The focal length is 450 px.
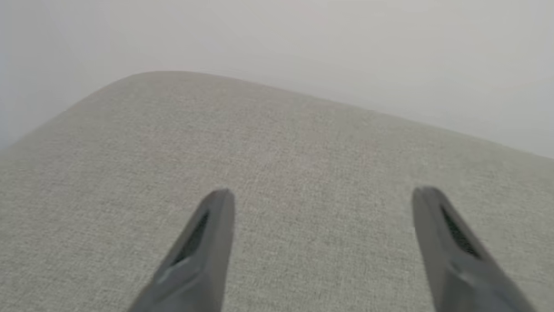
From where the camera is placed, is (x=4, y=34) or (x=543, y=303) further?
(x=4, y=34)

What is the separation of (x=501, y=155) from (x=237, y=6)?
422 mm

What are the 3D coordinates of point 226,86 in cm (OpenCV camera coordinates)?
(-5.7, -7.8, 52.0)

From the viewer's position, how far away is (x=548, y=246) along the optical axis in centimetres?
30.8

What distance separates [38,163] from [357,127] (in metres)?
0.28

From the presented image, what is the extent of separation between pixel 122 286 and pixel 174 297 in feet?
0.64

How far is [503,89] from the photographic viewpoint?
0.61 metres

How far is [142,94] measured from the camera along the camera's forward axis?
0.48 m

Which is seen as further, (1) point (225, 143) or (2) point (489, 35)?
(2) point (489, 35)

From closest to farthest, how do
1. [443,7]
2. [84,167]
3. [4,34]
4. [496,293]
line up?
[496,293], [84,167], [443,7], [4,34]

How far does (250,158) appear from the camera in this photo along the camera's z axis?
0.37m

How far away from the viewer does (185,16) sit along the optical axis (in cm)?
69.3

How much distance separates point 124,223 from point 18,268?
62mm

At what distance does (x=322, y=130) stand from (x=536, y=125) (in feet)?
1.29

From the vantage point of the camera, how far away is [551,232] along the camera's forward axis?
32.2cm

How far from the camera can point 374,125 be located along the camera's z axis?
0.47 m

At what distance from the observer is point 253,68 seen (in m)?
0.70

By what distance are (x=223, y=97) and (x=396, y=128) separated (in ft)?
0.61

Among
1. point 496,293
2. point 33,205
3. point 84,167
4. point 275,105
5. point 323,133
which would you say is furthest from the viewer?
point 275,105

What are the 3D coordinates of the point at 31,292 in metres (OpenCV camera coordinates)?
(-0.131, 0.073, 0.250)

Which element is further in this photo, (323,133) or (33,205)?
(323,133)

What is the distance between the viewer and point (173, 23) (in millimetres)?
702

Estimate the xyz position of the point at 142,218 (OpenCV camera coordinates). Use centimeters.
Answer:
(-8.8, 4.1, 30.2)
